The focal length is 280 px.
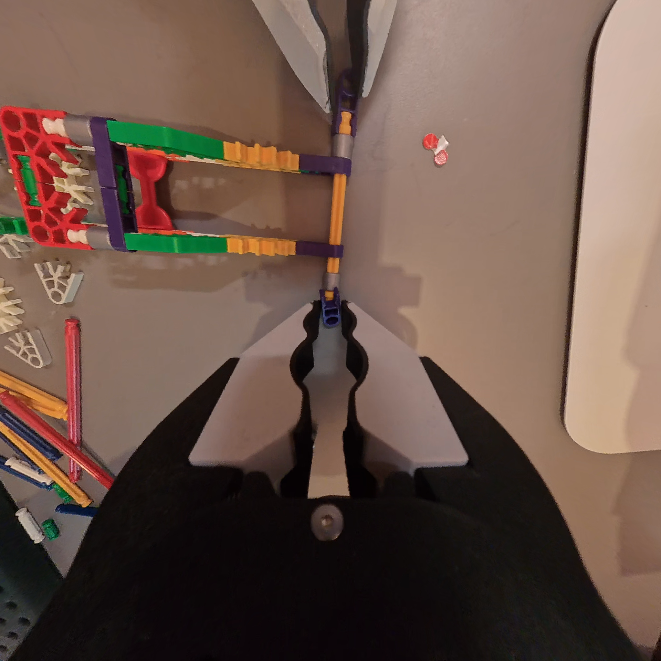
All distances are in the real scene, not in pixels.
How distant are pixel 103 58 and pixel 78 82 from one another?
0.017 metres

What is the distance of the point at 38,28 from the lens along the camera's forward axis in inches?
4.86

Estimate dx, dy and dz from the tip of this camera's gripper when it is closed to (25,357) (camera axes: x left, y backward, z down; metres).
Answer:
(0.192, -0.022, 0.032)

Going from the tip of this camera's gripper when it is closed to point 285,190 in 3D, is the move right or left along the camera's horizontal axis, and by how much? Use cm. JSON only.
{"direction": "left", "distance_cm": 2.3}

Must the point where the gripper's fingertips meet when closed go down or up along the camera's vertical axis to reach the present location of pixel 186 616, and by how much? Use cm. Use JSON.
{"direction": "down", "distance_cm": 5.5}

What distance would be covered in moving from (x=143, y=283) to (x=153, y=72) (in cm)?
10.0

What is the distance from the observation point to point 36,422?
0.181 meters

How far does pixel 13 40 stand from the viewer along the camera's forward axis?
4.94 inches

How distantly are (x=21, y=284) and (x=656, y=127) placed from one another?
32.8 cm

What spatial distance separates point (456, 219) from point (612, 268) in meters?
0.079

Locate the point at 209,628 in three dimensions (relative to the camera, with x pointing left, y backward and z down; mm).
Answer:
(17, -38, 41)

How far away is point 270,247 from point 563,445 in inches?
8.24

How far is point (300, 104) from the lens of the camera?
126 millimetres

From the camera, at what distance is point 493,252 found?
140 millimetres

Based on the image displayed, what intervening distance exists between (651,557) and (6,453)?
47.4 centimetres

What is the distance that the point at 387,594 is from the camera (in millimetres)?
41

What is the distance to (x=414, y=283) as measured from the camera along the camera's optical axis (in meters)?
0.148

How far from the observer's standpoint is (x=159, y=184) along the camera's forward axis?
14.1 cm

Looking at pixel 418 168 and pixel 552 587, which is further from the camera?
pixel 418 168

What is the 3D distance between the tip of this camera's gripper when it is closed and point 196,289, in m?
0.078

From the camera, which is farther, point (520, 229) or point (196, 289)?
point (196, 289)

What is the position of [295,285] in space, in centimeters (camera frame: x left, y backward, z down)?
(1.9, -15.4, -2.5)

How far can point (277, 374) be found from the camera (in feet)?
0.286

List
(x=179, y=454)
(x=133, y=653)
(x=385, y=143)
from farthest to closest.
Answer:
(x=385, y=143), (x=179, y=454), (x=133, y=653)

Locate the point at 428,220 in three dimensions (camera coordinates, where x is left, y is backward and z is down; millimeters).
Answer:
(-49, -138, -55)

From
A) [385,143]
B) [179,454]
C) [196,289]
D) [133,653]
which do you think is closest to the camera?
[133,653]
